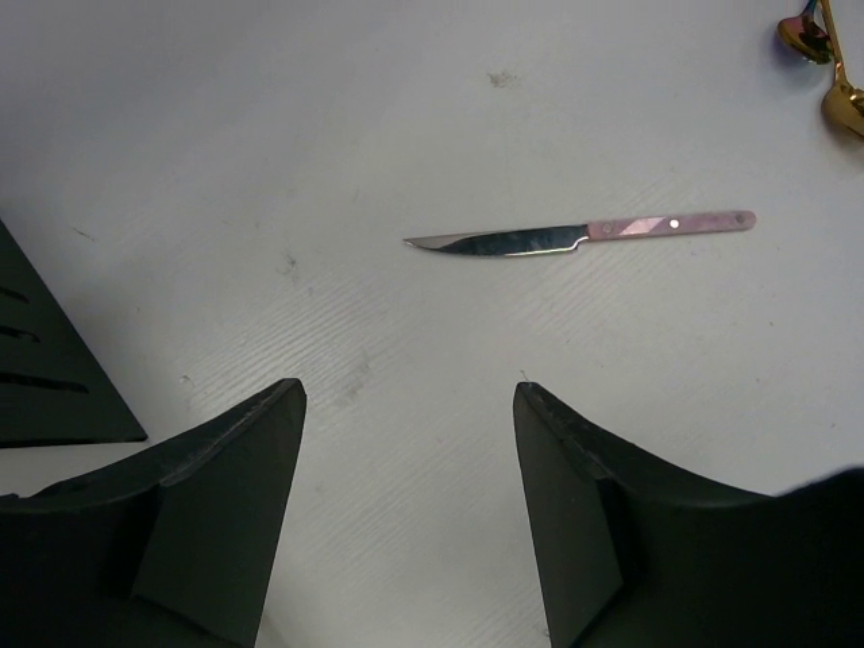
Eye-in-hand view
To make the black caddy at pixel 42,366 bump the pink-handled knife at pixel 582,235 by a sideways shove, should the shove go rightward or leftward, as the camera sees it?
rightward
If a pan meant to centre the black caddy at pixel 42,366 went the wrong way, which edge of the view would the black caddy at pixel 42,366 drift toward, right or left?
left
